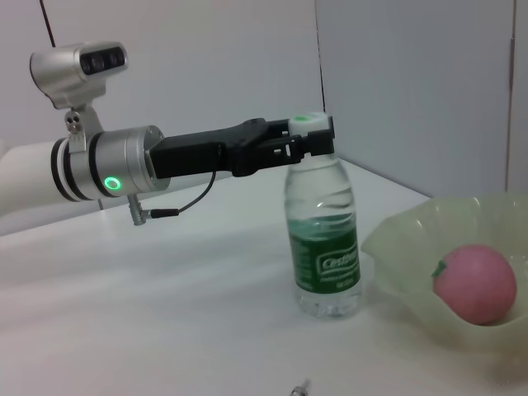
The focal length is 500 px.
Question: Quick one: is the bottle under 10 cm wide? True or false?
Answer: true

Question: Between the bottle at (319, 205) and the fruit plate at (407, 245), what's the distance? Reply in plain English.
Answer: Straight-line distance, the bottle at (319, 205) to the fruit plate at (407, 245): 12.3 cm.

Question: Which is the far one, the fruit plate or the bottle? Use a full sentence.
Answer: Measured from the camera, the farther of the fruit plate and the bottle is the fruit plate.

